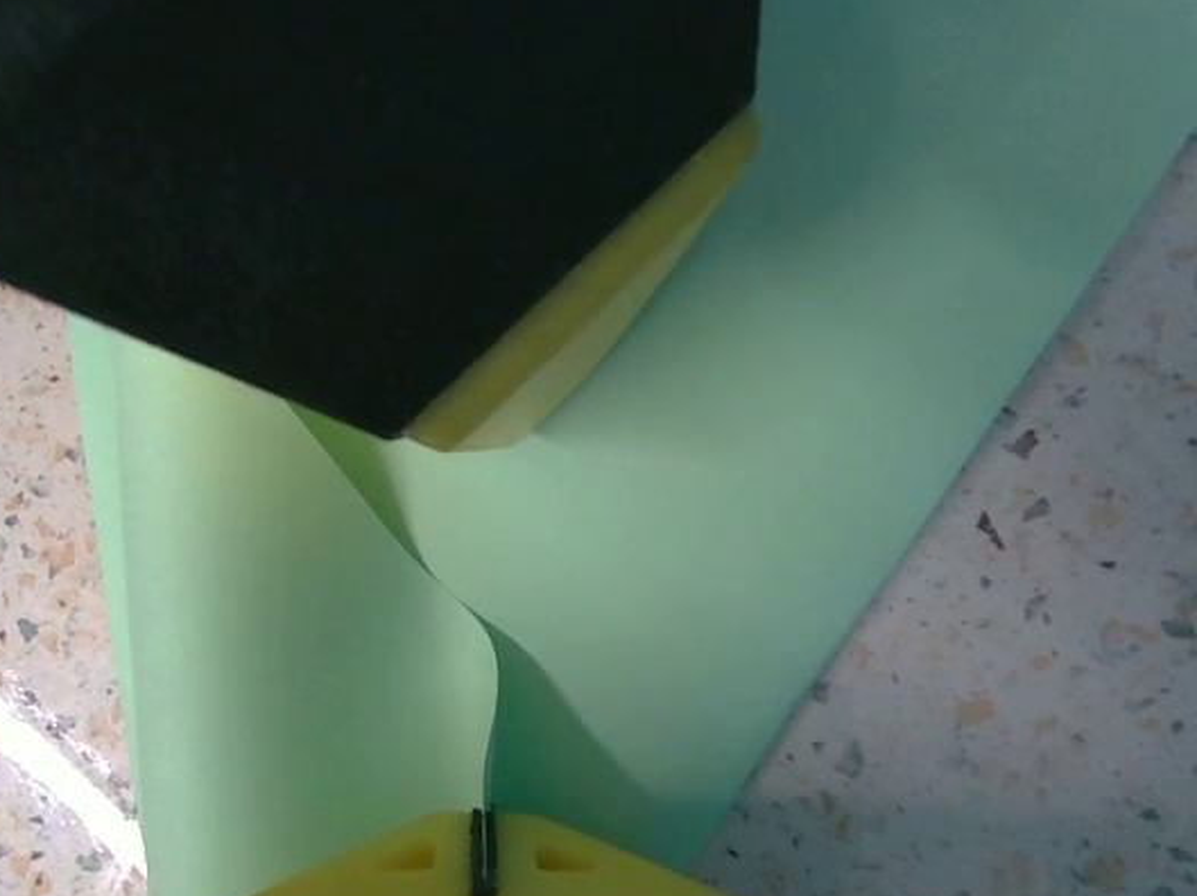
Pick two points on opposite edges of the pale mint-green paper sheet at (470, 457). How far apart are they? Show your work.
Real size ≈ 10.6 cm
Edge pixels: (99, 509), (1015, 383)
Size in the image = √((1015 - 99)² + (509 - 383)²) = 925 px
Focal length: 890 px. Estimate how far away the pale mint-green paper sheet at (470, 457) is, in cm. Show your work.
Depth = focal length × real size / size in the image = 890 × 10.6 / 925 = 10.2 cm
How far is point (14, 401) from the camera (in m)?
0.110
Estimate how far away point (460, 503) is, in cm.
10.1
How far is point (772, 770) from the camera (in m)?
0.095
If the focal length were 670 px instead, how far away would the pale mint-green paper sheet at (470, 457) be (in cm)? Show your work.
Depth = focal length × real size / size in the image = 670 × 10.6 / 925 = 7.7 cm
